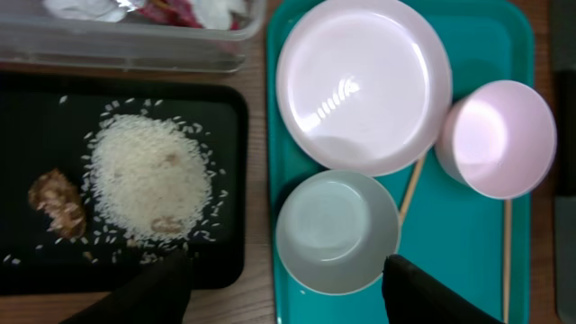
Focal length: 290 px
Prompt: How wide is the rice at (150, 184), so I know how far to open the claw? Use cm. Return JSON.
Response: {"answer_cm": 10.9}

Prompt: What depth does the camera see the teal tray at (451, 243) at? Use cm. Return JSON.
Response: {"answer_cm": 34.3}

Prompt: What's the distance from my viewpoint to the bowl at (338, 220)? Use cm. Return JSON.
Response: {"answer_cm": 31.5}

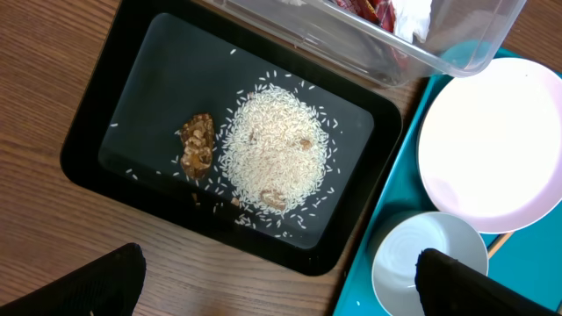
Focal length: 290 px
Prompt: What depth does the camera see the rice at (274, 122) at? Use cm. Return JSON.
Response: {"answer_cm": 29.0}

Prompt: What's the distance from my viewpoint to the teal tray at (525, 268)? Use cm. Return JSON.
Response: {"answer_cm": 34.2}

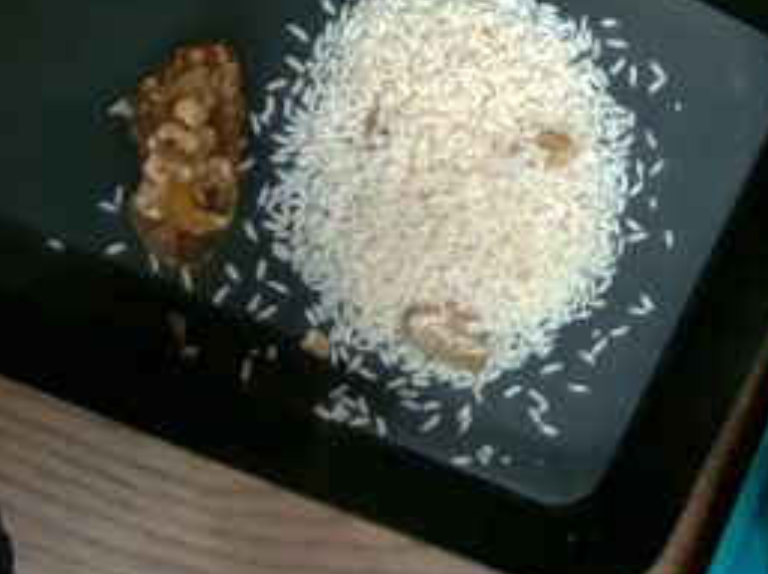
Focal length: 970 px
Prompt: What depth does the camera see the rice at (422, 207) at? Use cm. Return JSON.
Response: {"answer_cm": 29.4}

